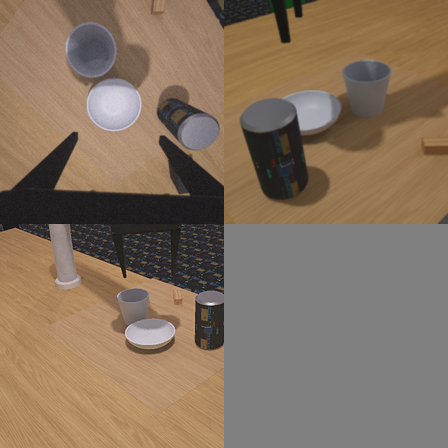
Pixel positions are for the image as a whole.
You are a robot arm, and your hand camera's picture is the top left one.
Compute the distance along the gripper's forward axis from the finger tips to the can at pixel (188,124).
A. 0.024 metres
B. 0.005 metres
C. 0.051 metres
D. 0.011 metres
C
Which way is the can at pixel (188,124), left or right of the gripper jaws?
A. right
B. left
A
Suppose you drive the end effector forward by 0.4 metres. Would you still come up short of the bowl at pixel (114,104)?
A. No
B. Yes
A
